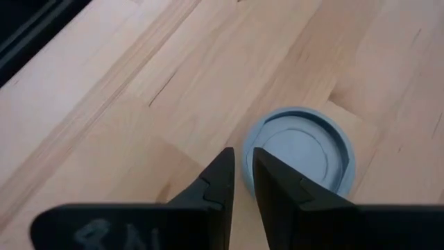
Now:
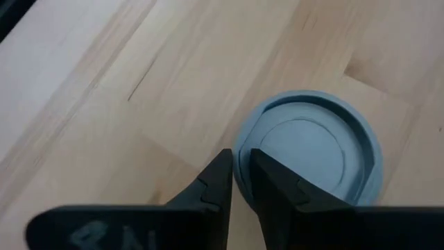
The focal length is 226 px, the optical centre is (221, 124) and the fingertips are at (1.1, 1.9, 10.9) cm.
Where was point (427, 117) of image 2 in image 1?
[391, 138]
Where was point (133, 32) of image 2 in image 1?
[157, 50]
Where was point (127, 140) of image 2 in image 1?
[144, 140]
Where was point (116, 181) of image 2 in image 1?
[132, 174]
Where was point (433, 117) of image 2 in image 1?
[395, 139]
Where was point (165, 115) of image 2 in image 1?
[179, 121]
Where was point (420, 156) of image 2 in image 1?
[384, 168]
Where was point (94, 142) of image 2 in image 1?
[116, 139]
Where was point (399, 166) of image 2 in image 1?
[367, 175]
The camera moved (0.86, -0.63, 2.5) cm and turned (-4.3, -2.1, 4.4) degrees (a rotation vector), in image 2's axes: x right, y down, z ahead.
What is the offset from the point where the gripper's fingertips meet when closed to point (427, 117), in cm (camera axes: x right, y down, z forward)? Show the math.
Same point in image 1: (391, 138)
Lens distortion: small
Corrected for the turn = (391, 138) rotated by (4.3, 2.1, -4.4) degrees = (404, 107)
Disparity in x = 404 - 427 = -23 px
Pixels from centre = 404 - 221 = 183 px
Depth = (focal length * move right - pixels from centre * move ahead) / disparity = (226 * 0.86 - 183 * 2.5) / (-23) = (194.36 - 457.5) / (-23) = -263.14 / (-23) = 11.4 cm
Right of the camera ~ 10.6 cm
Down from the camera ~ -0.4 cm
Offset = (right, down, depth) - fingertips = (10.6, -0.4, 11.4) - (1.1, 1.9, 10.9) = (9.5, -2.3, 0.5) cm
Between the fingers? no
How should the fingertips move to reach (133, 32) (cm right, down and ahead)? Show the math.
Same point in image 1: (157, 50)
Lens distortion: small
Corrected for the turn = (157, 50) rotated by (4.3, 2.1, -4.4) degrees = (158, 37)
Disparity in x = 158 - 133 = 25 px
Pixels from centre = 158 - 221 = -63 px
Depth = (focal length * move right - pixels from centre * move ahead) / disparity = (226 * 0.86 - (-63) * 2.5) / 25 = (194.36 - (-157.5)) / 25 = 351.86 / 25 = 14.1 cm
Right of the camera = (x - centre x) * depth / focal length = (133 - 221) * 14.1 / 226 = -5.5 cm
Down from the camera = (y - centre y) * depth / focal length = (32 - 124) * 14.1 / 226 = -5.7 cm
Offset = (right, down, depth) - fingertips = (-5.5, -5.7, 14.1) - (1.1, 1.9, 10.9) = (-6.6, -7.6, 3.2) cm
Between the fingers? no
